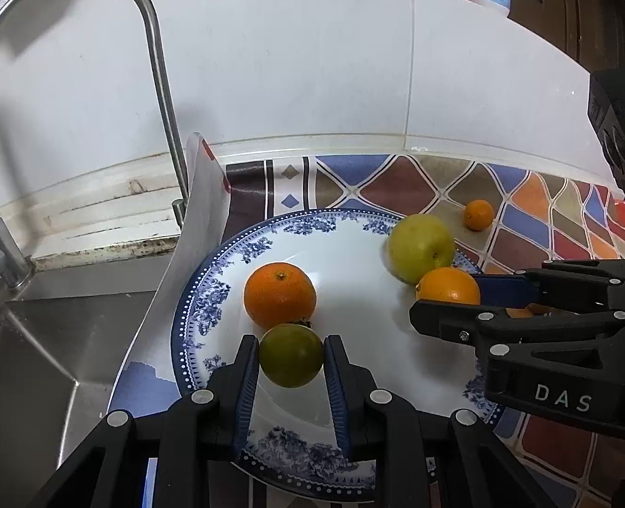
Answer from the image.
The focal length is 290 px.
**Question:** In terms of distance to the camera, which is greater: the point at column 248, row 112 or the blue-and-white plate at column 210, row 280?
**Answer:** The point at column 248, row 112.

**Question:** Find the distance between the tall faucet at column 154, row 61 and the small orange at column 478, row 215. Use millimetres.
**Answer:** 298 mm.

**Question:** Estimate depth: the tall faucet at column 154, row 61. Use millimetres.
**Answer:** 135 mm.

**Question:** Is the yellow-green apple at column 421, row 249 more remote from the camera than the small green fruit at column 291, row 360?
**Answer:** Yes.

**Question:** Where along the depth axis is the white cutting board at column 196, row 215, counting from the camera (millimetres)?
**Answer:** 191 mm.

